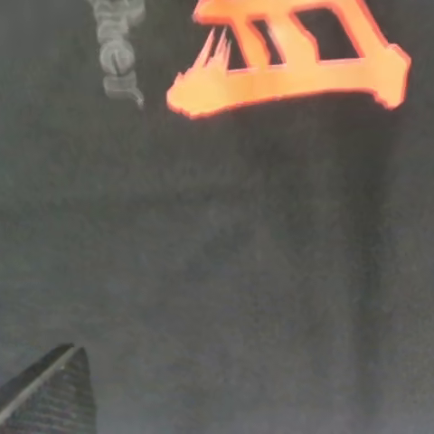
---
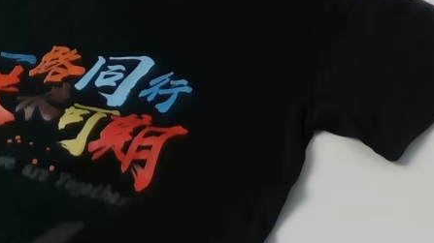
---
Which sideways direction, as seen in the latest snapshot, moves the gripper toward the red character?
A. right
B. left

B

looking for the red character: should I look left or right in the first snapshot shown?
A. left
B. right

B

